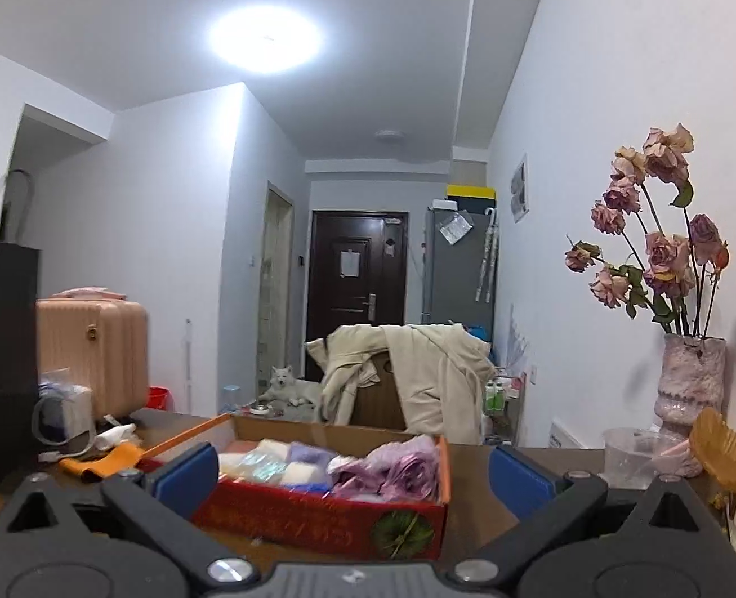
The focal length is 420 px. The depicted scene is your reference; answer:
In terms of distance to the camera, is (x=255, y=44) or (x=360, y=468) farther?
(x=255, y=44)

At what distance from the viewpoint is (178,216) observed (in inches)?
114.58

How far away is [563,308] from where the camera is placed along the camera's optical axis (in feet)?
4.995

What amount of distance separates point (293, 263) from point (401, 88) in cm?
228.9

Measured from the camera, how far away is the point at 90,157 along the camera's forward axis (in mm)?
3054

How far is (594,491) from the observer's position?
0.075m

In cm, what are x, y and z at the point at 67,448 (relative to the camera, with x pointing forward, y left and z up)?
(51.4, 48.6, -22.5)

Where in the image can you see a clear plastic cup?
(636, 458)

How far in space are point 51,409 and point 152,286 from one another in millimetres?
2630

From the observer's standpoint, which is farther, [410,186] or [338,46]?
[410,186]

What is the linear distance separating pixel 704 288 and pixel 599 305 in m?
0.620

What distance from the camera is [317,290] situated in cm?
504.5

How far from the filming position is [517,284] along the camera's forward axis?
7.871 ft

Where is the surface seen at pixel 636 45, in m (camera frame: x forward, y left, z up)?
(0.774, -0.695, 0.690)

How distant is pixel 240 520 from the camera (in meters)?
0.360

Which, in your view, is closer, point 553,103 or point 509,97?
point 553,103

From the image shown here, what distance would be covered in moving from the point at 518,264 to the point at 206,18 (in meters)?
2.443

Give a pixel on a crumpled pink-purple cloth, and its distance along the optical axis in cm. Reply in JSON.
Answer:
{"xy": [394, 472], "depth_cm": 45.3}

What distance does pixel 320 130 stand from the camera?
3.939 m
